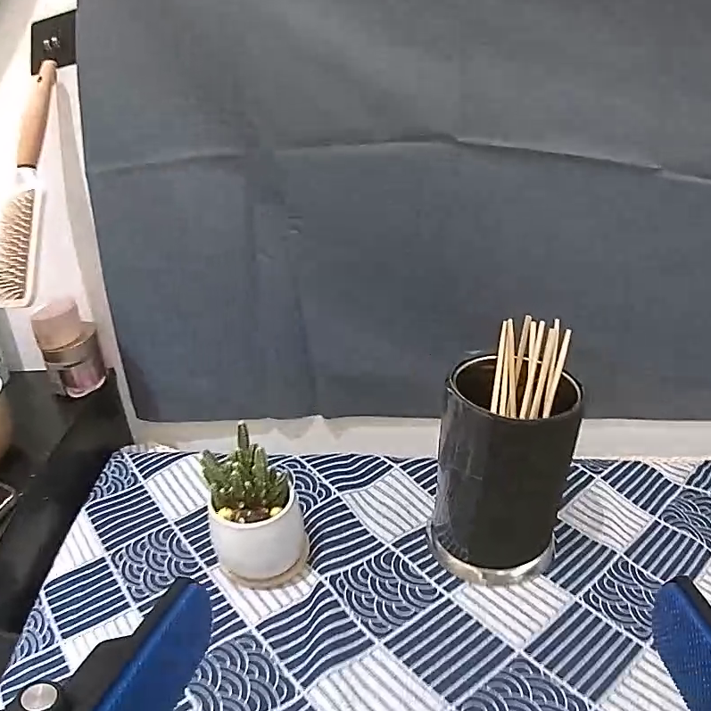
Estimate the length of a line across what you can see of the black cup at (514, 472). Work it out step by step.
Real size ≈ 10.1 cm
Edges: (438, 461), (566, 480)
Size in the image = √((566 − 438)² + (480 − 461)²) = 129 px
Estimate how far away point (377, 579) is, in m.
0.450
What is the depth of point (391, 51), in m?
0.405
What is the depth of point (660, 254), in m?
0.526
